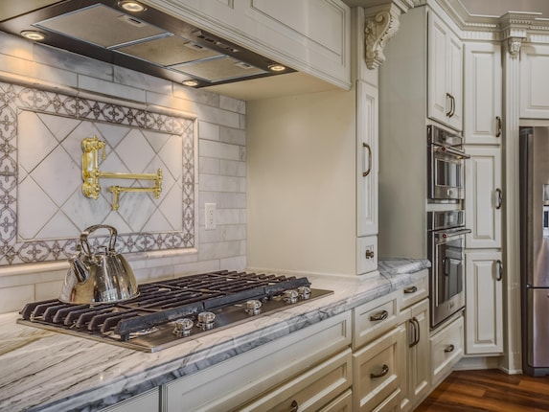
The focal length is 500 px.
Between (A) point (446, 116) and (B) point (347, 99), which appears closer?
(B) point (347, 99)

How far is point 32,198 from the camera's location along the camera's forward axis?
1.53m

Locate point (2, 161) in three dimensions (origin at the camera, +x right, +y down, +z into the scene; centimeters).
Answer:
(-79, -13, 145)

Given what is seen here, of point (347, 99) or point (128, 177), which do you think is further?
point (347, 99)

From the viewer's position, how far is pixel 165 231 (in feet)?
6.57

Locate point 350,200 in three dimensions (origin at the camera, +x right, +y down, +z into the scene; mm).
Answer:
(336, -23, 2229)

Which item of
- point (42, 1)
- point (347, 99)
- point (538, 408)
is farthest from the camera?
point (538, 408)

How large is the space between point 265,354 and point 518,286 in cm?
260

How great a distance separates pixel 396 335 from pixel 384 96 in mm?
1390

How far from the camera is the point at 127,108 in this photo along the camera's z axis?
6.02ft

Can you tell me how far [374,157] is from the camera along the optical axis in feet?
7.75

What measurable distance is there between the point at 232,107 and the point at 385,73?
41.2 inches

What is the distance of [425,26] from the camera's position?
280 centimetres

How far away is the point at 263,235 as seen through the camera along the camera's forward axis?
2432mm

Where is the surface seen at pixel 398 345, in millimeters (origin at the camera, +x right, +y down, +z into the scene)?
(561, 633, 2284)

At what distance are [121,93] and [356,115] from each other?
101 cm

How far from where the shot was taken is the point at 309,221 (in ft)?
7.63

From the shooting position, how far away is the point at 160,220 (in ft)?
6.49

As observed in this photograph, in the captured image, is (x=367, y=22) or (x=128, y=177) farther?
(x=367, y=22)

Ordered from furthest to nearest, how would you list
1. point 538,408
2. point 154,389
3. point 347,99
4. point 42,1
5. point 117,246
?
point 538,408 → point 347,99 → point 117,246 → point 42,1 → point 154,389

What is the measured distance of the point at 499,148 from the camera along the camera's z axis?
3.38 metres

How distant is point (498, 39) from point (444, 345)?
2.04 meters

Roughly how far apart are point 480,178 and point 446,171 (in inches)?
22.0
